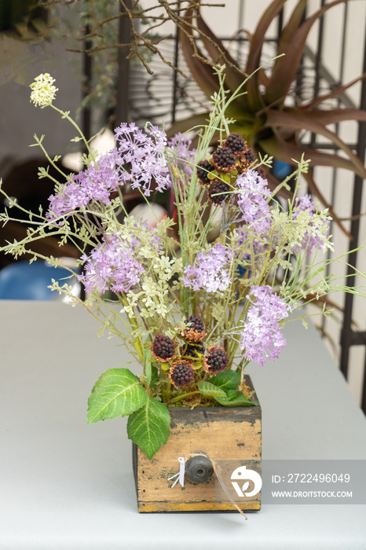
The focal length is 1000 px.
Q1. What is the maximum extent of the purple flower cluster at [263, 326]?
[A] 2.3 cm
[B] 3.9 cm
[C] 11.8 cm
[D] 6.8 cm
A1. D

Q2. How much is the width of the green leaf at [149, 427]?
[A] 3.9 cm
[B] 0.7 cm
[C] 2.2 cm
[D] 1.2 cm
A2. A

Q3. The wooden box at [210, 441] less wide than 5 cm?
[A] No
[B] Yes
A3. A

